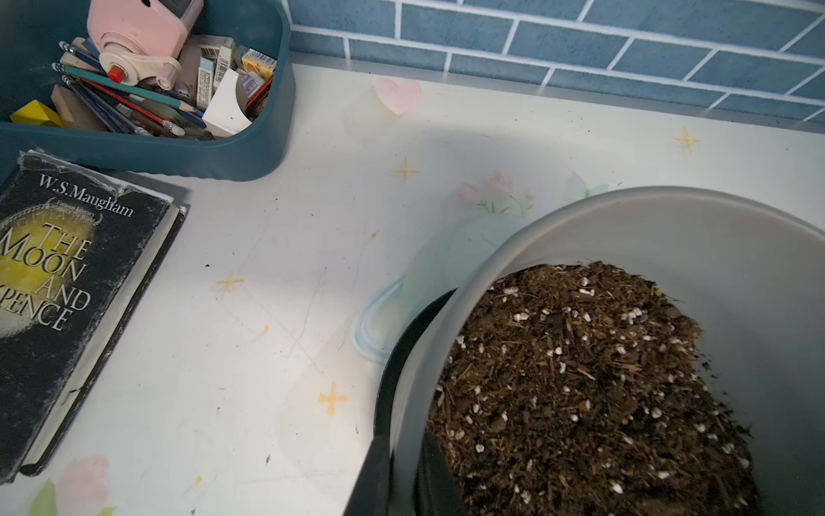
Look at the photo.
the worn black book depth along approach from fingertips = 17.5 centimetres
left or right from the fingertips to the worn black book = Left
